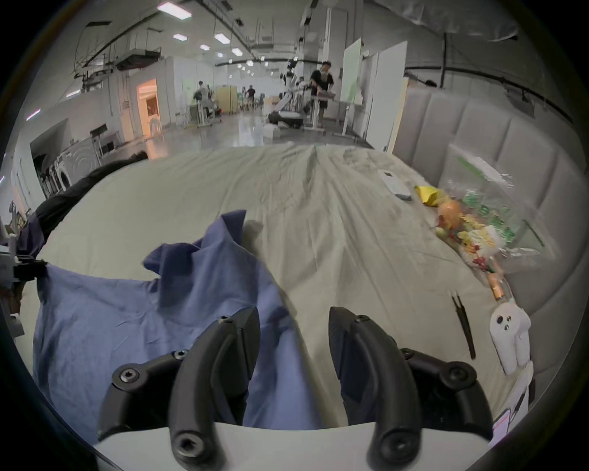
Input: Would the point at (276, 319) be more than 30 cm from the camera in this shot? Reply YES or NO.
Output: NO
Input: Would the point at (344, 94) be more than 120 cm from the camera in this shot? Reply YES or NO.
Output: YES
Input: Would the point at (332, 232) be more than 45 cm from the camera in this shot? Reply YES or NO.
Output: NO
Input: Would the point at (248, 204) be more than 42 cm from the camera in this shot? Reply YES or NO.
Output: NO
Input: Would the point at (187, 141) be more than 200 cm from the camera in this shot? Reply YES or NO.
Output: YES
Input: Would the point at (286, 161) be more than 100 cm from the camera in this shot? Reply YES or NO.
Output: NO
